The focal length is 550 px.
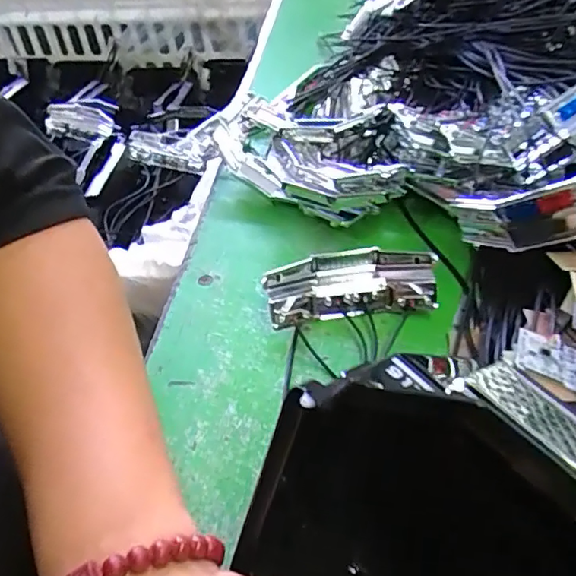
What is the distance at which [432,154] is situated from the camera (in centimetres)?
34.8

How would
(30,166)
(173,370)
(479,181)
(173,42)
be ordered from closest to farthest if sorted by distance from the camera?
(30,166) < (173,370) < (479,181) < (173,42)

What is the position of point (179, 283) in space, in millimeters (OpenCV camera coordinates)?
(-70, -3, 357)

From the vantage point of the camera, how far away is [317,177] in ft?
1.175

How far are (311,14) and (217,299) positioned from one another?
50.9 centimetres

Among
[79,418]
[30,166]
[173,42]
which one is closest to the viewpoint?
[79,418]

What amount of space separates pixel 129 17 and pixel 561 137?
2.716 feet

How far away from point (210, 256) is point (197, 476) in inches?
6.08

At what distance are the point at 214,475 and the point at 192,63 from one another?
827 mm

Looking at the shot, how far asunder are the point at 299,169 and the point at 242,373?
143mm

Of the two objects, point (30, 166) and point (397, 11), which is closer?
point (30, 166)

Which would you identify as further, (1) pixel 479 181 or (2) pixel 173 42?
(2) pixel 173 42

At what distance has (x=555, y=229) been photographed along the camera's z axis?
29.2cm

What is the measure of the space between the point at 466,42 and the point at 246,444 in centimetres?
31.3

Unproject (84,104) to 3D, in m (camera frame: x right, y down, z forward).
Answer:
(-0.245, -0.222, 0.670)

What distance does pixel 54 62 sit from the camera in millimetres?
993

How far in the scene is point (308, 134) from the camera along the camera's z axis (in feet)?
1.268

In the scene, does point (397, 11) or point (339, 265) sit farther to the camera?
point (397, 11)

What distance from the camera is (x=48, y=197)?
26.9 centimetres

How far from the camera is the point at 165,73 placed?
935 mm

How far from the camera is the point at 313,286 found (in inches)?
12.84

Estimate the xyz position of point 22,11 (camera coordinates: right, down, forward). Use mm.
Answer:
(-460, -480, 960)

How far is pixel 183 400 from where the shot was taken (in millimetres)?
296
